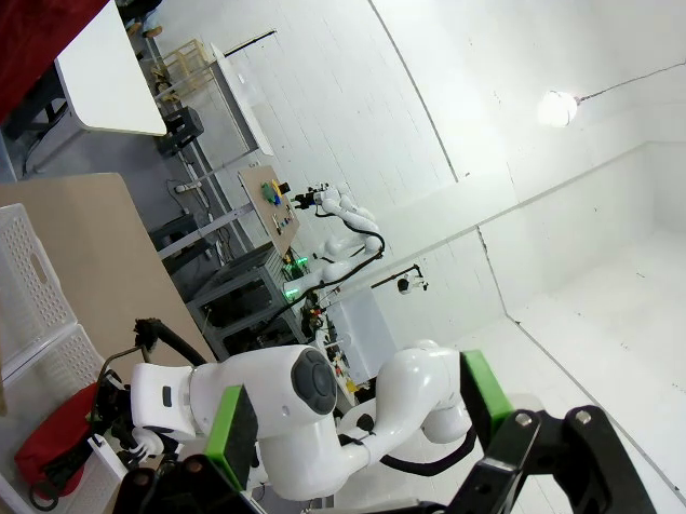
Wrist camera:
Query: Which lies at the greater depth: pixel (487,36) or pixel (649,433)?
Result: pixel (487,36)
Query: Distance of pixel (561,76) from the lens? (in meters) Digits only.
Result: 3.59
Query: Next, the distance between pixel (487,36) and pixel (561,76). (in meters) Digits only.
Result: 0.95
